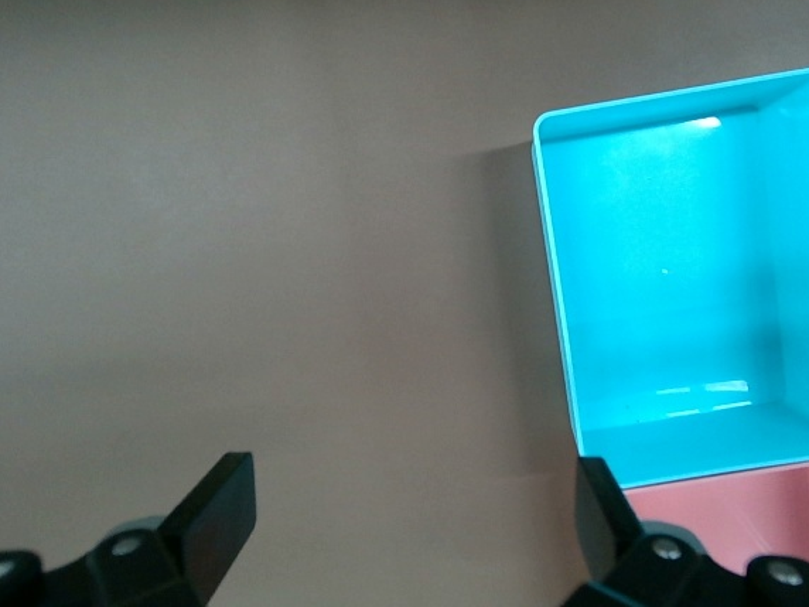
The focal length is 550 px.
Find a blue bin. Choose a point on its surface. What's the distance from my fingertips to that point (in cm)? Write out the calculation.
Where the fingertips would meet: at (420, 469), depth ≈ 16.4 cm
Blue bin: at (696, 203), depth ≈ 54.3 cm
Forward = object depth − fingertip depth = 54.3 − 16.4 = 37.9 cm
Right of the fingertips ≈ 25.0 cm
Down from the fingertips ≈ -12.6 cm
Straight-line distance = √(forward² + right² + down²) = √(37.9² + 25.0² + (-12.6)²) = 47.1 cm
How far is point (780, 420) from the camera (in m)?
0.527
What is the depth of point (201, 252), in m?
0.551
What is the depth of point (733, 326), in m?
0.555
